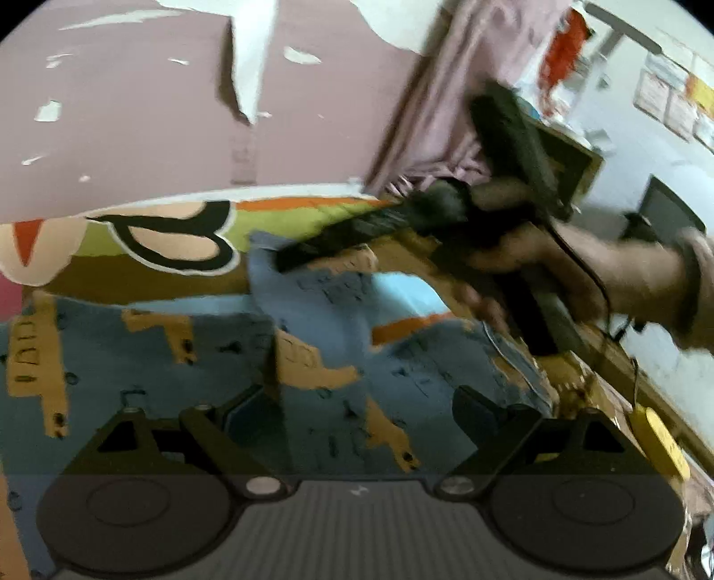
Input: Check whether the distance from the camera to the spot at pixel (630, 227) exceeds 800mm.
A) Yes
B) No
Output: A
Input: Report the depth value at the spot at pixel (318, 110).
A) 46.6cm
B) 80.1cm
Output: A
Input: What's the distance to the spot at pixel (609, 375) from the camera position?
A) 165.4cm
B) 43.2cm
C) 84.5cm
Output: B
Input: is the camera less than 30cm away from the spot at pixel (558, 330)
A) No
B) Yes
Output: B
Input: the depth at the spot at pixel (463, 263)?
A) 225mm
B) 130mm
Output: A
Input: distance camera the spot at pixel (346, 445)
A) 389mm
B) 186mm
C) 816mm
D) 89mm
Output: B
